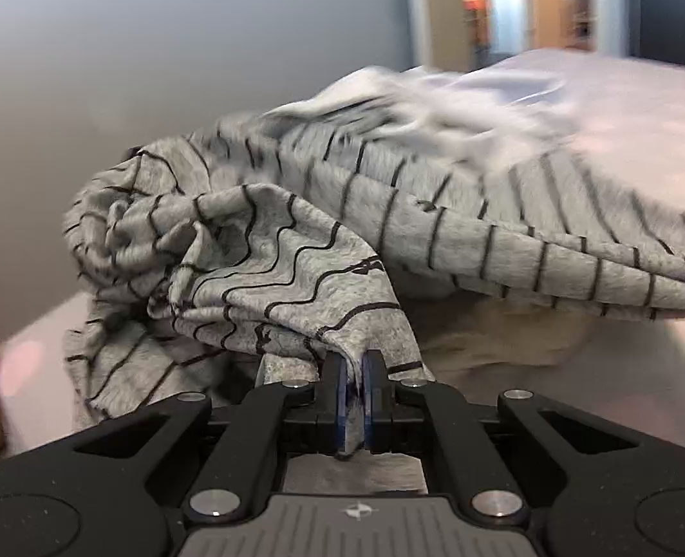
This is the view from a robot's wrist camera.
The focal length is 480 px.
Depth of point x=48, y=99 from the viewer?
1. 1.20 metres
2. 0.62 metres
3. 2.34 metres
4. 0.32 metres
1.
Depth of point x=655, y=166 from the viewer?
1. 1.05 metres
2. 0.59 metres
2.
Depth of point x=235, y=15 from the viewer?
1. 3.46 metres
2. 7.36 metres
3. 1.63 metres
3.
Depth of point x=197, y=61 from the viewer?
1. 1.58 metres
2. 0.34 metres
3. 0.16 metres
4. 0.73 metres
1.
Depth of point x=9, y=126 from the viewer?
1. 1.87 metres
2. 1.13 metres
2.
Depth of point x=346, y=526 from the viewer?
1. 0.03 metres
2. 0.06 metres
3. 0.12 metres
4. 0.02 metres
2.
Camera distance of point x=0, y=236?
1. 1.20 metres
2. 2.21 metres
1.
